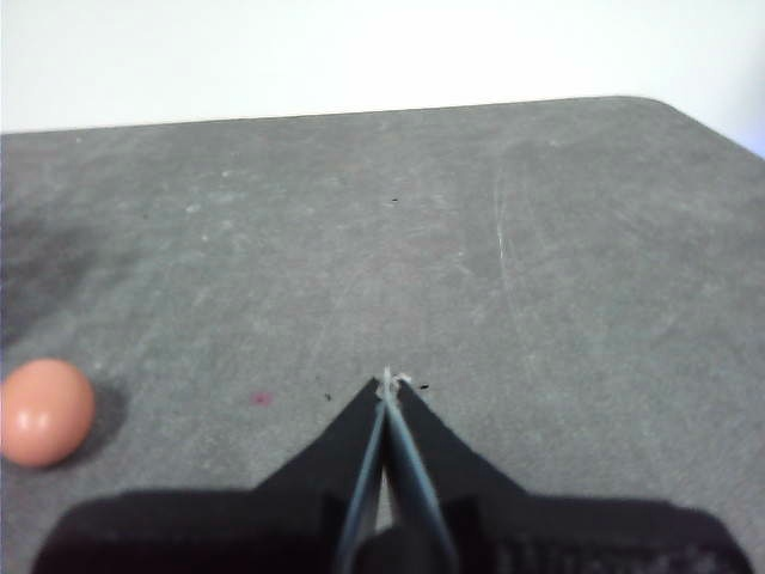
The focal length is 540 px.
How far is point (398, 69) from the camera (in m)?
0.704
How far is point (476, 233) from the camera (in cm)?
43.5
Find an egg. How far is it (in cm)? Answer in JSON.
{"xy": [44, 413], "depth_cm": 24.8}
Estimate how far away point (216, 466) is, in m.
0.257
